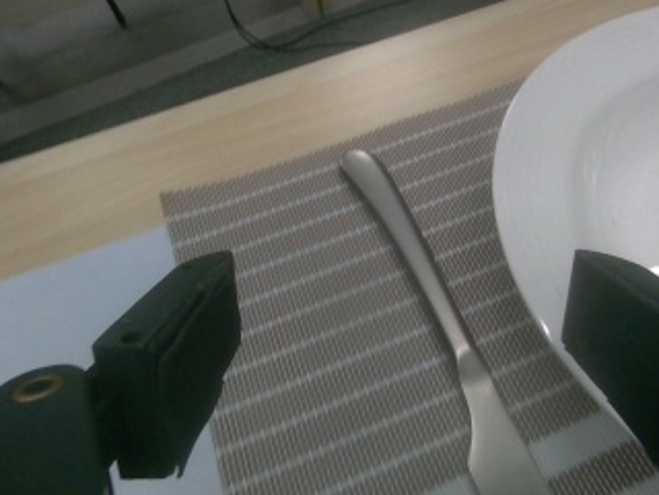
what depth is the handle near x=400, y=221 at 18.7cm.
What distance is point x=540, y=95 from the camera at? 17.2cm.
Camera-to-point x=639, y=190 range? 17.4cm.
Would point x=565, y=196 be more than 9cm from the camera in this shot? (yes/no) Yes.
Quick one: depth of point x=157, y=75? 121.4cm.
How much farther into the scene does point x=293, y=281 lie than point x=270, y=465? 3.3cm.
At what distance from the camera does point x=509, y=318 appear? 16.4cm.
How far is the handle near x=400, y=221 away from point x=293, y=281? 5.1cm.
